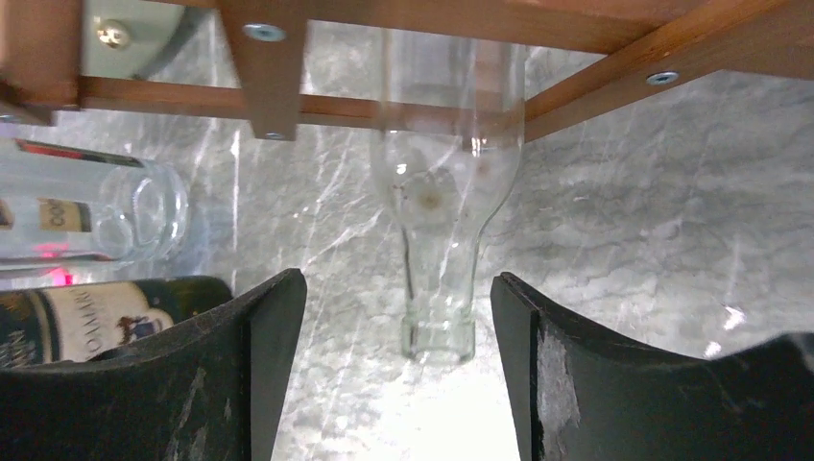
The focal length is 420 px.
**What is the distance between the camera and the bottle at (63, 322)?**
0.235 m.

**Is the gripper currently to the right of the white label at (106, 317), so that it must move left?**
Yes.

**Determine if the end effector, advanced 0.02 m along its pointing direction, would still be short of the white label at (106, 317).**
Yes.

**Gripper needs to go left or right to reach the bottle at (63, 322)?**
Left.

